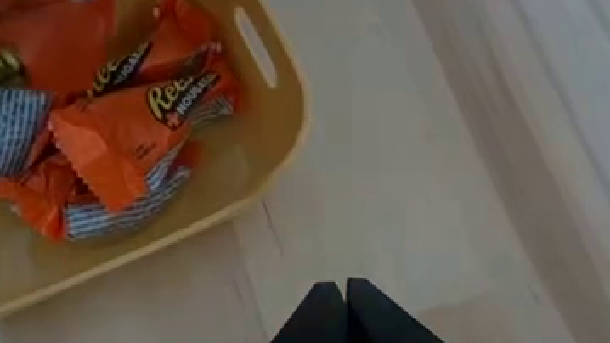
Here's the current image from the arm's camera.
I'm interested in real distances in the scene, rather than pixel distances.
(1) How far off is pixel <551, 95> from pixel <361, 145>?
Solution: Roughly 9.4 cm
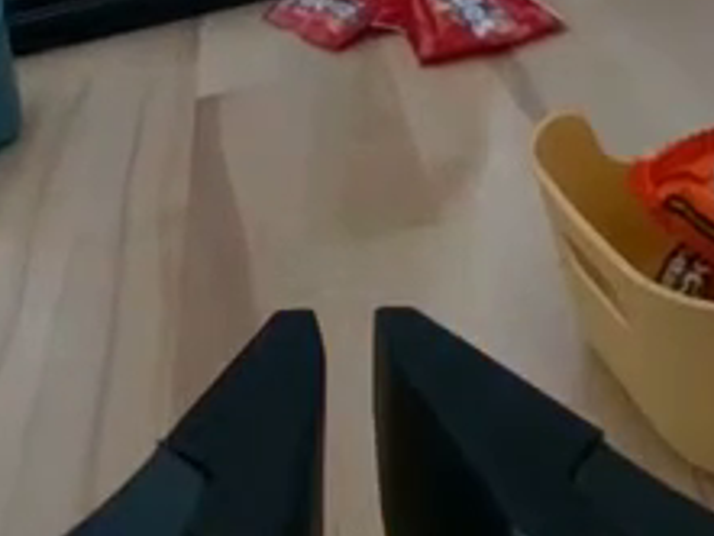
(2) How far off is pixel <227, 353> from pixel <147, 33>?
Solution: Roughly 31.2 cm
